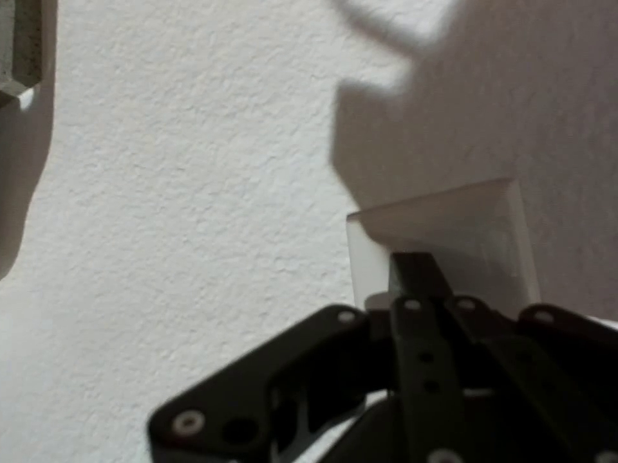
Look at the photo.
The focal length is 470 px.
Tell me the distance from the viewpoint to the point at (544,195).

158mm

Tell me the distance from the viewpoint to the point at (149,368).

268mm

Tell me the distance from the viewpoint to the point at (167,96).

281mm

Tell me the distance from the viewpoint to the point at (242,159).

241mm

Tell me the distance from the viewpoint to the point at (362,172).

199mm

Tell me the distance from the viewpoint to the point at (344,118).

207mm

